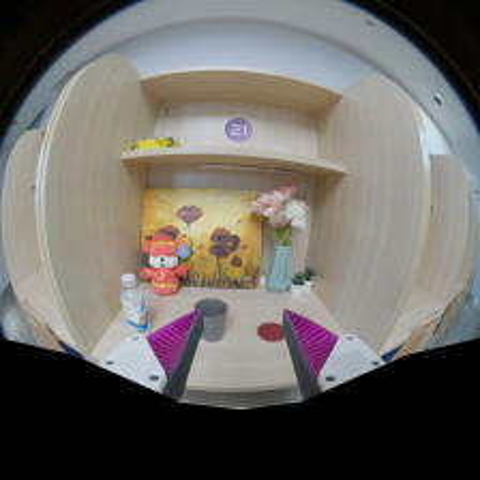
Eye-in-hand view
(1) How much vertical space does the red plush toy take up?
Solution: Roughly 20.9 centimeters.
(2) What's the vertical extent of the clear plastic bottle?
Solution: Roughly 18.1 centimeters.
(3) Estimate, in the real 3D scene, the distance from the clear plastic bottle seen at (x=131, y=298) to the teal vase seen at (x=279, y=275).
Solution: Roughly 52.0 centimeters.
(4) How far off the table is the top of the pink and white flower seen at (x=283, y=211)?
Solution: Roughly 41.0 centimeters.
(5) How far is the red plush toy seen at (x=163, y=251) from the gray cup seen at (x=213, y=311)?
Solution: Roughly 28.7 centimeters.
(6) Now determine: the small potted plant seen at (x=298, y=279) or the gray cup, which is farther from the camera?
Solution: The small potted plant.
